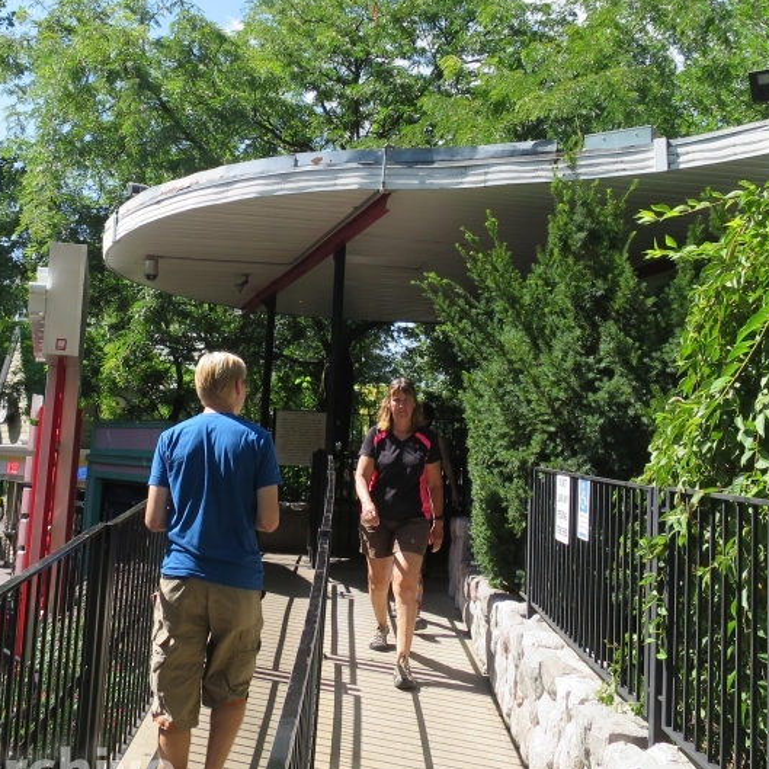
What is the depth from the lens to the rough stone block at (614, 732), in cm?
447.3
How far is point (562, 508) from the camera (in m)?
6.10
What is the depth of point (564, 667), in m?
5.49
